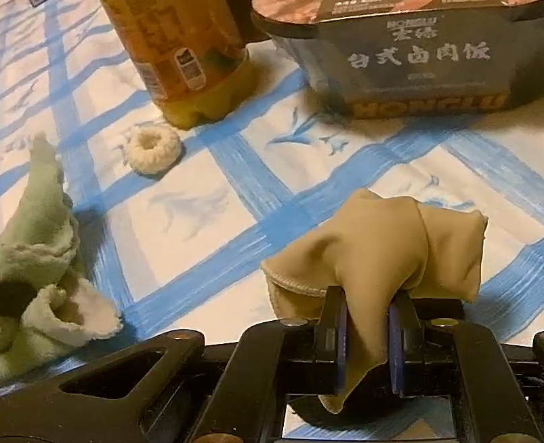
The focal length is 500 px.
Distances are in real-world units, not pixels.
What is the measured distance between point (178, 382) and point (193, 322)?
18.3cm

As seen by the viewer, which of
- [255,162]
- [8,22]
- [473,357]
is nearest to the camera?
[473,357]

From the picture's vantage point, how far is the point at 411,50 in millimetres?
258

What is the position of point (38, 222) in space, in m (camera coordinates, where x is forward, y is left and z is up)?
(0.289, 0.145, -0.003)

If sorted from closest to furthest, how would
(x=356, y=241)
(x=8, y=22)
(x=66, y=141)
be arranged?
(x=356, y=241) → (x=66, y=141) → (x=8, y=22)

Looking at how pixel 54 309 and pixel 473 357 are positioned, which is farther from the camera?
pixel 54 309

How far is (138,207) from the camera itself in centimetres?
33.9

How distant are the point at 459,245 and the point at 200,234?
189 mm

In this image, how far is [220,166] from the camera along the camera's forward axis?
1.110ft

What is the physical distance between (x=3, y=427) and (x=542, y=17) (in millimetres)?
269

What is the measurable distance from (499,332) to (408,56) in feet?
0.51

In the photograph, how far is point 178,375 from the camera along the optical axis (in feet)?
0.27

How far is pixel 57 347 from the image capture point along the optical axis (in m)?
0.26

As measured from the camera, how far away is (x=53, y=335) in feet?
0.81

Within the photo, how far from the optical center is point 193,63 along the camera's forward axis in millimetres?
352

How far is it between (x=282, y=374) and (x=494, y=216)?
7.40 inches

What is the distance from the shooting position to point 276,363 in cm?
8.2

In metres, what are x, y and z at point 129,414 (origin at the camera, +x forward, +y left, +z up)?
(0.067, 0.021, -0.027)

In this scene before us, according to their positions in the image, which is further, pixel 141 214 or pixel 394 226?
pixel 141 214

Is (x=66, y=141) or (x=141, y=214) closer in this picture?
(x=141, y=214)

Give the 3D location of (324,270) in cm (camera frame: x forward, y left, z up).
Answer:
(14.4, -1.5, -1.4)

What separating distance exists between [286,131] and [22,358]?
0.22 m

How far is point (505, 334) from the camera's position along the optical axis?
0.643ft
